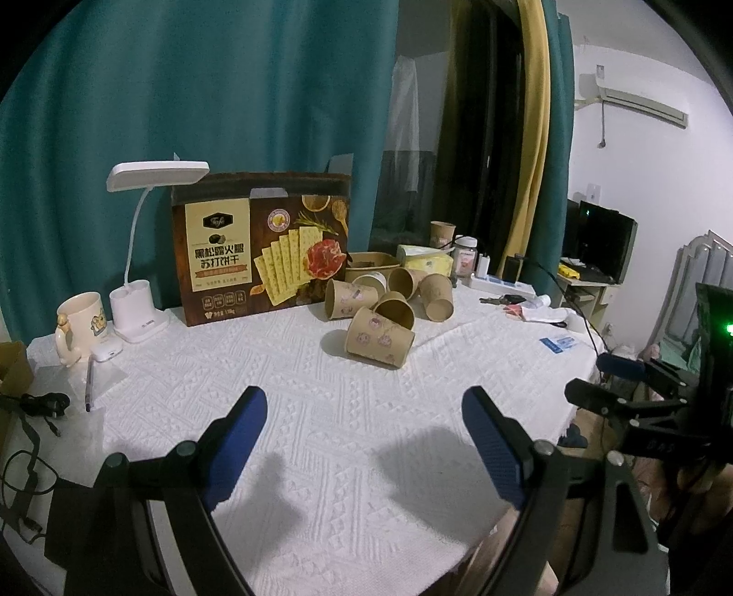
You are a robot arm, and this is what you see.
At what distance from the camera does the white desk lamp located at (x=133, y=306) appear (millimeters)? Number only.
=> 371
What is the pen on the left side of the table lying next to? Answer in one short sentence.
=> The pen is lying next to a clear plastic bag.
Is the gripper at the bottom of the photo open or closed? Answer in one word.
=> Open
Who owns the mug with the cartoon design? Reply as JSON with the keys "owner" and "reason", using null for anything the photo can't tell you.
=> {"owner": null, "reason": "The photo can't show who owns the mug."}
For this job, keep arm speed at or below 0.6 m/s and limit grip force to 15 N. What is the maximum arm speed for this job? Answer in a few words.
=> 0.6 m/s
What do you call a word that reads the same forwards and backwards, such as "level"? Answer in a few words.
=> A palindrome
Measure how far the white desk lamp located at (x=133, y=306) and the cracker box located at (x=264, y=247) are from each other. [millimeters] Number only.
=> 266
